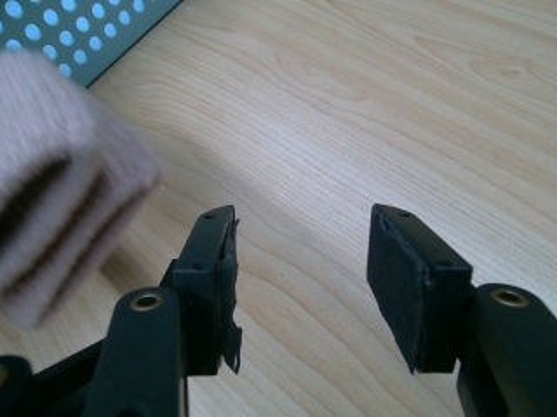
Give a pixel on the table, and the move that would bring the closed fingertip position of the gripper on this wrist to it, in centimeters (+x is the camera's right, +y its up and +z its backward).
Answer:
[427, 105], offset (8.1, 6.8, -11.1)

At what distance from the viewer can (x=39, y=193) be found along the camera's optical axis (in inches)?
4.65

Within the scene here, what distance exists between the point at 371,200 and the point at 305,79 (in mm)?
99

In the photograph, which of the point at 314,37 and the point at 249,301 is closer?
the point at 249,301

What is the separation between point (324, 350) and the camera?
0.170 meters

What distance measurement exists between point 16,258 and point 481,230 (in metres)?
0.195

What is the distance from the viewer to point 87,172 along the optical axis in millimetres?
122

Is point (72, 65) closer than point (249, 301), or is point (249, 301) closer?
point (249, 301)

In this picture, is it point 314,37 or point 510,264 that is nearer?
point 510,264

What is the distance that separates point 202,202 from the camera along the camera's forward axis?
21.6 centimetres

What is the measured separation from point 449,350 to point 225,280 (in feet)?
0.152

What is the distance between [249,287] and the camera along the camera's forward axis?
18.8 centimetres

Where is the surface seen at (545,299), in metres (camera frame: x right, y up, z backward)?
(0.116, -0.040, -0.166)

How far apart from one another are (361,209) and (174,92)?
15.5cm

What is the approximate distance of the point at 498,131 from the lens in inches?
8.20

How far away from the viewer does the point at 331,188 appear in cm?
20.7

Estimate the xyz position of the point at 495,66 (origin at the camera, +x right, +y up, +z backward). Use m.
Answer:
(0.131, 0.086, -0.229)

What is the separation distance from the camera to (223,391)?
0.168 meters
